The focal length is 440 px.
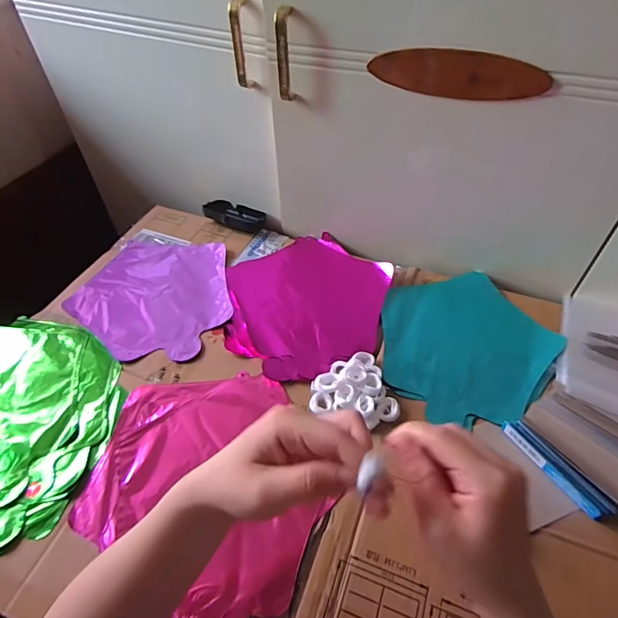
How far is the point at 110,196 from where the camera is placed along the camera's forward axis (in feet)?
3.356

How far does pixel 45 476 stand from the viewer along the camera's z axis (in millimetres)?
478

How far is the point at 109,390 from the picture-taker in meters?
0.544

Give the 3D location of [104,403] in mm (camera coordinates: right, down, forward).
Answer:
(-250, 115, 535)

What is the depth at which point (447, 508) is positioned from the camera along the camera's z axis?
242 mm

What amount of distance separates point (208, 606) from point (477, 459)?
1.012 ft

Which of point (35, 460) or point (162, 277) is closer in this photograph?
point (35, 460)

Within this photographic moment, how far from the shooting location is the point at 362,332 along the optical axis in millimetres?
595

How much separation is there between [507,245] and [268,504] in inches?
22.24

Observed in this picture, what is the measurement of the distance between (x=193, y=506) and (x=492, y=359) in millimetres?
431

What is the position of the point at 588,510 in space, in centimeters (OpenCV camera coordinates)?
(27.9, 20.1, 43.5)

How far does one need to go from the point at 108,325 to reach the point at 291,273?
278mm

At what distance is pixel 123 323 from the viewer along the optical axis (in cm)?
62.3

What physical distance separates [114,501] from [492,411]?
0.434 metres

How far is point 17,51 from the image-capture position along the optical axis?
2.790 feet

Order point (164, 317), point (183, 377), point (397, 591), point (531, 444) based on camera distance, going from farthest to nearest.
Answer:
point (164, 317)
point (183, 377)
point (531, 444)
point (397, 591)

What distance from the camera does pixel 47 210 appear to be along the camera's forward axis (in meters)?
1.006

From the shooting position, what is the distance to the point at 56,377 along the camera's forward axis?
1.836ft

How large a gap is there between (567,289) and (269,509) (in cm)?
58.1

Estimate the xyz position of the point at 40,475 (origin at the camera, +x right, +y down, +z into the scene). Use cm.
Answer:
(-29.5, 18.3, 48.0)

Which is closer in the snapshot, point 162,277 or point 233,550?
point 233,550

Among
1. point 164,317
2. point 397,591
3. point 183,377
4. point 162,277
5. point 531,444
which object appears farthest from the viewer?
point 162,277

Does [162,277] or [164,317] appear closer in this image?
[164,317]
